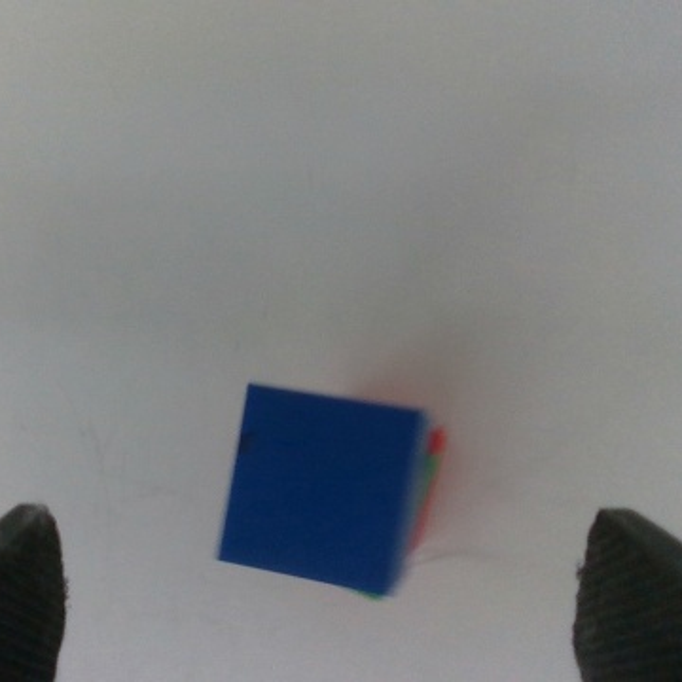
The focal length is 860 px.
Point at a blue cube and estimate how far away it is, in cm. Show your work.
Pixel: (321, 478)
Endpoints: (316, 580), (349, 399)
Apparent size = √((349 − 316)² + (580 − 399)²) = 184 px
Physical size ≈ 5.0 cm
Depth = focal length × physical size / apparent size = 860 × 5.0 / 184 = 23.4 cm
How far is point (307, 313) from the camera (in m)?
0.391
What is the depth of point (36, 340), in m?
0.419
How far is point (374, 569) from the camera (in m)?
0.231
